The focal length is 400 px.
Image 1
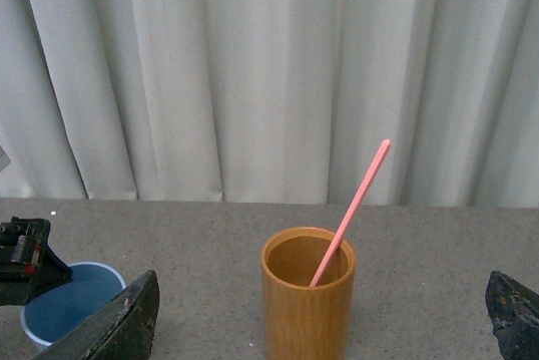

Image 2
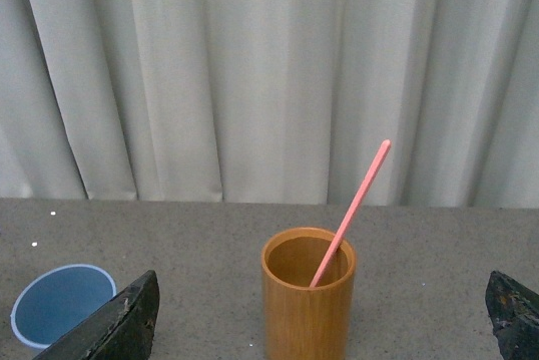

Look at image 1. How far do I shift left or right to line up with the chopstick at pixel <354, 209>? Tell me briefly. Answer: Probably 54 millimeters to the right.
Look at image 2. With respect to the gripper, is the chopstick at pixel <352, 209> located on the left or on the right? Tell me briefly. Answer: Right!
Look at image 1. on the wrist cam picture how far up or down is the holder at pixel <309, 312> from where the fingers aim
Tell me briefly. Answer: Shift 174 millimeters down to line up.
